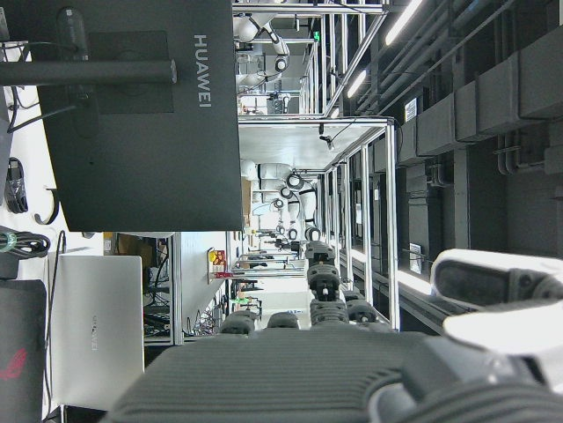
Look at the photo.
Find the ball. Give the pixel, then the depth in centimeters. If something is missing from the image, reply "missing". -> missing
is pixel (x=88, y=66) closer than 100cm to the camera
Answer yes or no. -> Yes
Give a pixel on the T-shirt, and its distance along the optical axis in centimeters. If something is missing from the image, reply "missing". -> missing
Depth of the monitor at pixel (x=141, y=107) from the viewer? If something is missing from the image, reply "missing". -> 66.1cm
